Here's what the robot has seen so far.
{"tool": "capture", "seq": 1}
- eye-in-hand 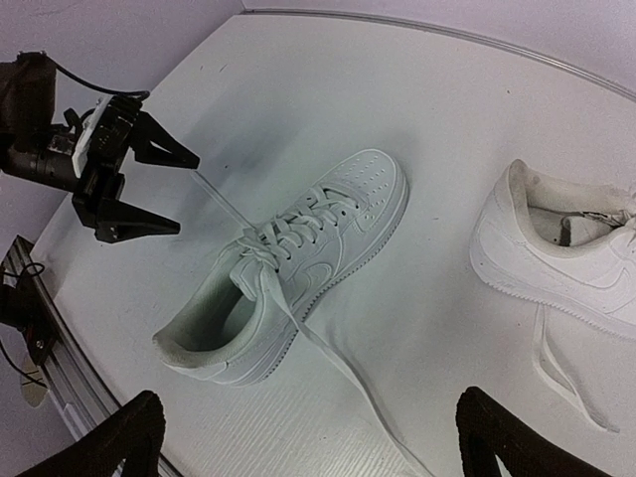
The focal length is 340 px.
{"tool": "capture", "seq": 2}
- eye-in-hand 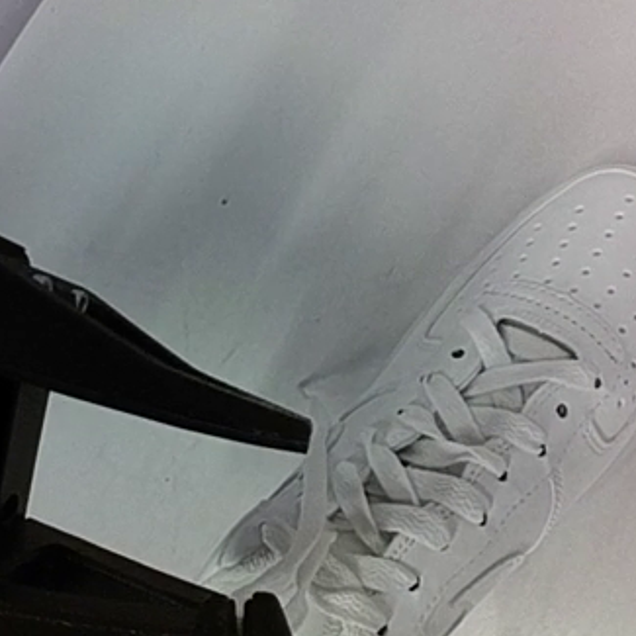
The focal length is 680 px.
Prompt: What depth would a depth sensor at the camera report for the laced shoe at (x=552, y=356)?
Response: 18.3 centimetres

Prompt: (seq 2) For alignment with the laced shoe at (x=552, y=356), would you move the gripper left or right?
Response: right

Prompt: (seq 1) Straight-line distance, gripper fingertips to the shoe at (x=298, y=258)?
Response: 16.4 centimetres

